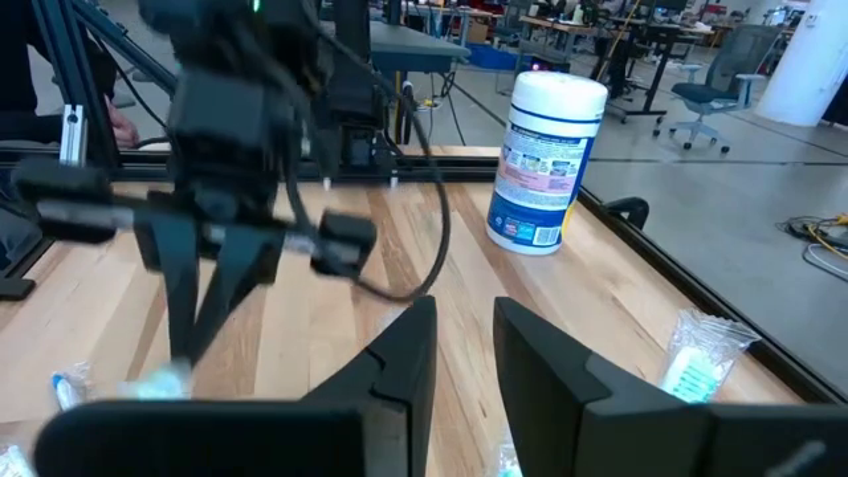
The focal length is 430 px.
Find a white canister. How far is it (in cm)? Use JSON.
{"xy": [558, 105], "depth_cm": 47.2}
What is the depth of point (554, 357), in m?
0.07
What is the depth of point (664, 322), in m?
0.48
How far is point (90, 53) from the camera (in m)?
0.54
